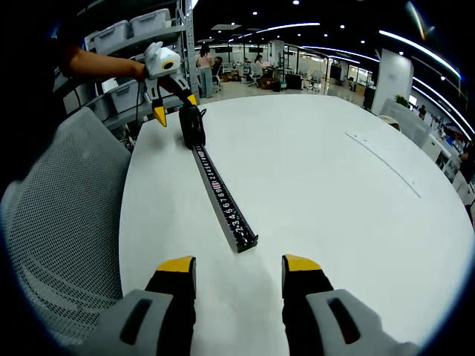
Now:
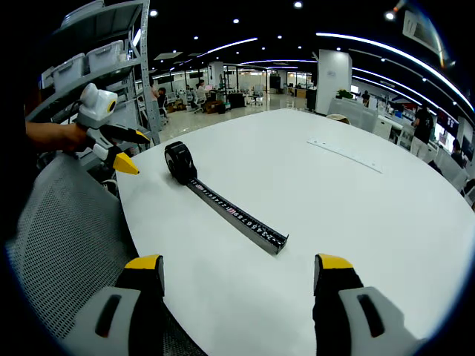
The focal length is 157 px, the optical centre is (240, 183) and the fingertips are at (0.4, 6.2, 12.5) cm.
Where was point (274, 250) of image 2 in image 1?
[237, 248]
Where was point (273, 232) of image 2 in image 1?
[245, 225]
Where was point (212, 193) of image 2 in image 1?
[209, 163]
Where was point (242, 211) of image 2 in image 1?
[226, 189]
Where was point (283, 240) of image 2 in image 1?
[251, 239]
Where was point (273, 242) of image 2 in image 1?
[239, 237]
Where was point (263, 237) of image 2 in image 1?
[231, 227]
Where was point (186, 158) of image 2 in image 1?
[193, 121]
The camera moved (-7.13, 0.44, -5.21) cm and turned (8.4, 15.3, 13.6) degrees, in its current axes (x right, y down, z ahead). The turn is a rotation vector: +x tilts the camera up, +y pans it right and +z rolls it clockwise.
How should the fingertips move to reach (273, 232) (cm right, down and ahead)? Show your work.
Same point in image 1: (245, 225)
Lens distortion: small
With the camera's turn undone = (245, 225) rotated by (-8.4, -15.3, -13.6) degrees = (215, 254)
Shift in x = 215 − 273 = -58 px
Pixels from centre = 215 − 240 = -25 px
Depth = (focal length × move right − pixels from centre × move ahead) ÷ shift = (157 × (-7.13) − (-25) × (-5.21)) ÷ (-58) = (-1119.41 − 130.25) ÷ (-58) = -1249.66 ÷ (-58) = 21.5 cm
Right of the camera ≈ 4.8 cm
Down from the camera ≈ 7.1 cm
From the fingertips = (right, down, depth) − fingertips = (4.8, 7.1, 21.5) − (0.4, 6.2, 12.5) = (4.4, 0.9, 9.0) cm
Between the fingers? no
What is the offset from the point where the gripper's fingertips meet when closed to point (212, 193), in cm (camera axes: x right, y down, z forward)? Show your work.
Same point in image 1: (209, 163)
Lens distortion: small
With the camera's turn undone = (209, 163) rotated by (-8.4, -15.3, -13.6) degrees = (161, 199)
Shift in x = 161 − 212 = -51 px
Pixels from centre = 161 − 240 = -79 px
Depth = (focal length × move right − pixels from centre × move ahead) ÷ shift = (157 × (-7.13) − (-79) × (-5.21)) ÷ (-51) = (-1119.41 − 411.59) ÷ (-51) = -1531 ÷ (-51) = 30.0 cm
Right of the camera = (x − centre x) × depth ÷ focal length = (212 − 240) × 30.0 ÷ 157 = -5.4 cm
Down from the camera = (y − centre y) × depth ÷ focal length = (193 − 183) × 30.0 ÷ 157 = 1.9 cm
From the fingertips = (right, down, depth) − fingertips = (-5.4, 1.9, 30.0) − (0.4, 6.2, 12.5) = (-5.8, -4.3, 17.5) cm
Between the fingers? no
